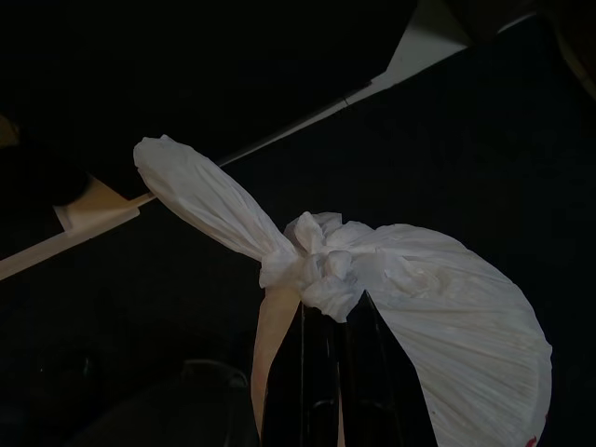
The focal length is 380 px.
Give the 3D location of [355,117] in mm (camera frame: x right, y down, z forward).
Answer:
(103, -182, 668)

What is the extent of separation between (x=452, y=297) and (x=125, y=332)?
23.03 inches

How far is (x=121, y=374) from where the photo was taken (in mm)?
580

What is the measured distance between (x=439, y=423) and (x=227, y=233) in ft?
0.28

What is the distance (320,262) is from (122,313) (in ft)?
1.93

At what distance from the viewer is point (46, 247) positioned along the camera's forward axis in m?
0.61

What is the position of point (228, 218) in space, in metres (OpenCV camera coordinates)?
(-0.019, 0.000, 0.106)

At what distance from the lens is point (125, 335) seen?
0.59m

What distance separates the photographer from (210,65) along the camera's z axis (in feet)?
1.23

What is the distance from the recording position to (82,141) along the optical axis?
1.255ft

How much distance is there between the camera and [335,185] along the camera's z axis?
2.109 ft

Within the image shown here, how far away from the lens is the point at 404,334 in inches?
4.73

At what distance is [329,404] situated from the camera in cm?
7.0

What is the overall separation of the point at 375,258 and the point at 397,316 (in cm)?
2.0

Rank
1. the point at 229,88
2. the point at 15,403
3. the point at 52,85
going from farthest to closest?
1. the point at 15,403
2. the point at 229,88
3. the point at 52,85

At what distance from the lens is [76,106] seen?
0.34 m

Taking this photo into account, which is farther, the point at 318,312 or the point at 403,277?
the point at 403,277

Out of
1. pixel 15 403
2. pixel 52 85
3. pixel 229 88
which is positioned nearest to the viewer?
pixel 52 85

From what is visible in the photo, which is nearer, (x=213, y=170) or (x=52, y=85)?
(x=213, y=170)

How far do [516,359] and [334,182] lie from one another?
531 millimetres

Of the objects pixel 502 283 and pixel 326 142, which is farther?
pixel 326 142

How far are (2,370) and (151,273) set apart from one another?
0.847 feet

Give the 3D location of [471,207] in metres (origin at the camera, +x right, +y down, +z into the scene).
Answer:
(0.299, -0.022, 0.642)
